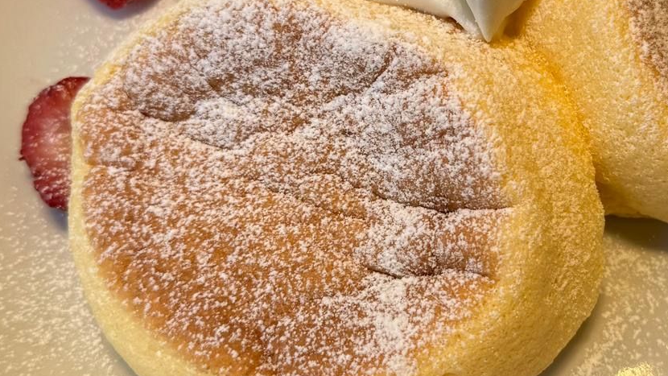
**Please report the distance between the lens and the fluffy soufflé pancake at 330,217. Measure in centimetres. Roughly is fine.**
24 cm

